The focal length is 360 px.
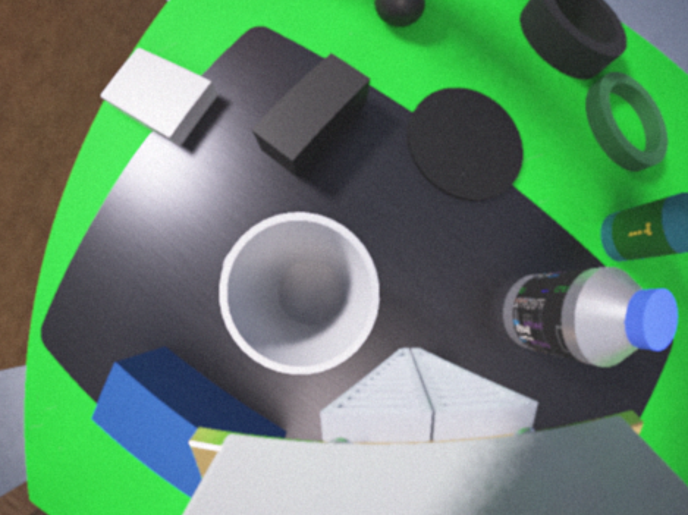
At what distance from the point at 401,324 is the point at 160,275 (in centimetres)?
17.6

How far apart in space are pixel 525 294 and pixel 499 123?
13.7cm

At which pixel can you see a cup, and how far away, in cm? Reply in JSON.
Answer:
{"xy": [299, 292], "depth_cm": 23.5}

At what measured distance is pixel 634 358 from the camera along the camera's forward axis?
24.0cm

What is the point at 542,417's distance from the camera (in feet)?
0.767

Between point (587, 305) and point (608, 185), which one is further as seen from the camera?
point (608, 185)

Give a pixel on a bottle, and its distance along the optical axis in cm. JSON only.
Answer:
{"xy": [588, 316], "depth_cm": 14.9}

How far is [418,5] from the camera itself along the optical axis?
0.228 meters

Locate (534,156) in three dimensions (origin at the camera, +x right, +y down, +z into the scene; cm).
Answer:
(15.5, -8.4, 25.4)

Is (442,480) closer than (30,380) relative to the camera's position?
Yes

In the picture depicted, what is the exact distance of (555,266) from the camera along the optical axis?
0.246m

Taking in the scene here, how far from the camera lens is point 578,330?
15.3 cm

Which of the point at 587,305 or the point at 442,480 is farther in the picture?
the point at 587,305

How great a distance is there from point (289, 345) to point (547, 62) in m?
0.330

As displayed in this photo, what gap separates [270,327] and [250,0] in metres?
0.286

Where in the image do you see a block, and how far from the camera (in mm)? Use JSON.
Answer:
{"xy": [169, 414], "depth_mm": 164}

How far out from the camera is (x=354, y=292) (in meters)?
0.193

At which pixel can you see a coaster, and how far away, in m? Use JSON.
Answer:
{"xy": [465, 144], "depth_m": 0.248}

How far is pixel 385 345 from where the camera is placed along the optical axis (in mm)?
237

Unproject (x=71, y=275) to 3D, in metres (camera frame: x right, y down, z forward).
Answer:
(-0.226, 0.015, 0.234)

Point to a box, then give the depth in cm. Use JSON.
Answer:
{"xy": [160, 96], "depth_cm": 22.8}

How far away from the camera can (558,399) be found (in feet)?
0.773

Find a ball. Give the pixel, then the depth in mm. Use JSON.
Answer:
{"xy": [399, 3], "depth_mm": 225}
